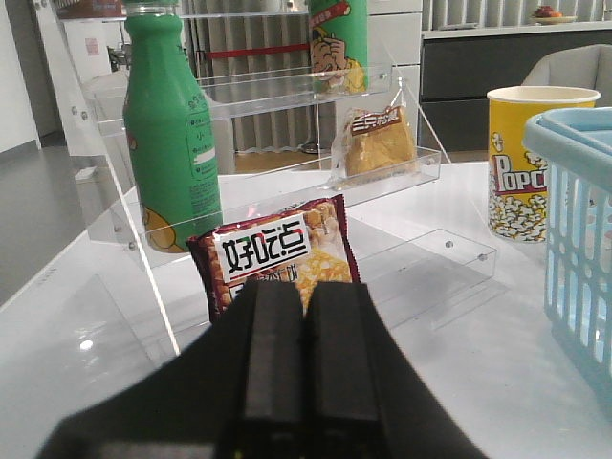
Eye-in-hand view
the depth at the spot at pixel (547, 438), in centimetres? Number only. 31.2
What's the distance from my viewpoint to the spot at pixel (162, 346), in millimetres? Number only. 431
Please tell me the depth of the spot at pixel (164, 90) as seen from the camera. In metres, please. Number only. 0.337
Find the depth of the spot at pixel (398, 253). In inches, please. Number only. 22.7
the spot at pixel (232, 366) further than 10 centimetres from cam No.
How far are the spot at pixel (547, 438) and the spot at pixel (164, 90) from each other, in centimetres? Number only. 35.3
